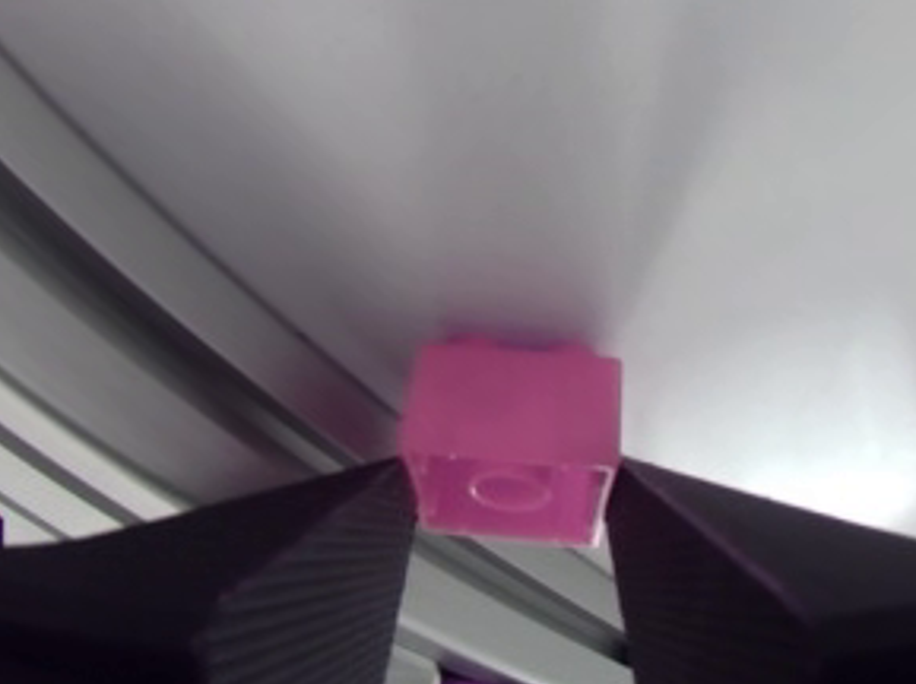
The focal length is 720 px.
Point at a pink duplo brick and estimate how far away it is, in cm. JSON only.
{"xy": [511, 429], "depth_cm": 9.6}
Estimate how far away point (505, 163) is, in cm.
9.0
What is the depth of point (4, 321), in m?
0.08
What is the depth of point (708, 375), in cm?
11.7
